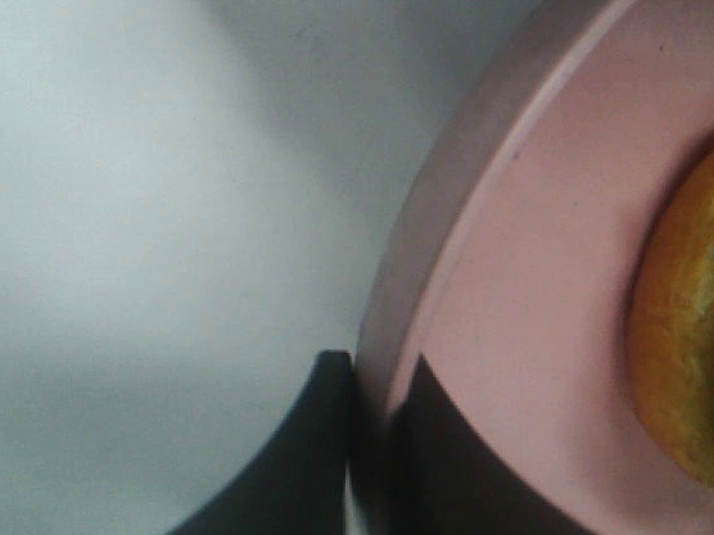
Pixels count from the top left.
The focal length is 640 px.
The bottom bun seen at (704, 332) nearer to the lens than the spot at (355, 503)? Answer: No
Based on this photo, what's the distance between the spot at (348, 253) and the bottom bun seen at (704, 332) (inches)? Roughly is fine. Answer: 6 inches
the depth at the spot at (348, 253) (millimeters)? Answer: 257 millimeters
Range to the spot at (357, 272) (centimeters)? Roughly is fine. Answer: 26 centimeters
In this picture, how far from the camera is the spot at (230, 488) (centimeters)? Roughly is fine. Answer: 8 centimeters
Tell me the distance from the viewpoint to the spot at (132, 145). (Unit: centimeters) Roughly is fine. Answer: 20 centimeters
